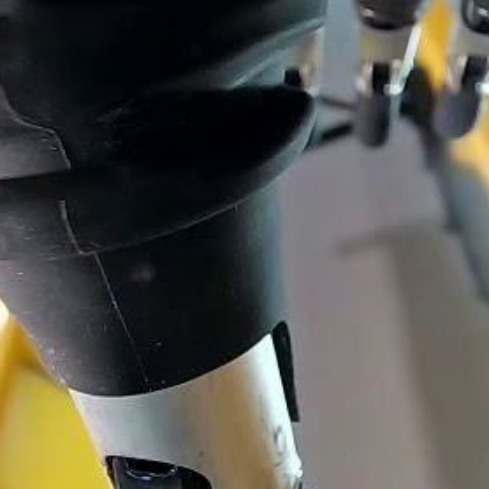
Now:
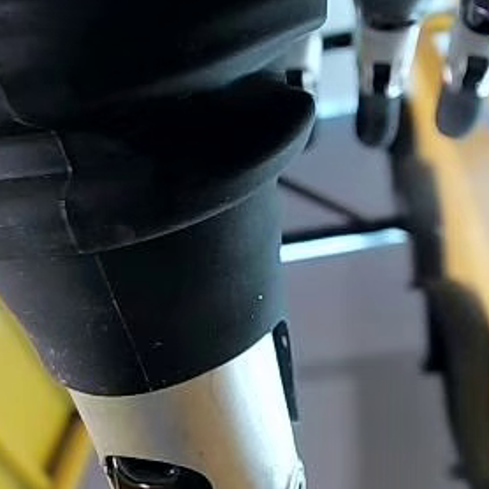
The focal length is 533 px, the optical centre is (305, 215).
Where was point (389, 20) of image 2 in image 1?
on the gripper
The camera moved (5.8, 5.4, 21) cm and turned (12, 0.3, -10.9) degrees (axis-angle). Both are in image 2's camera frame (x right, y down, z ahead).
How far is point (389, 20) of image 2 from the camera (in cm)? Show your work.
Same point in image 1: it moves with the camera, so can't triangulate
Depth by eye ≈ 15.7 cm
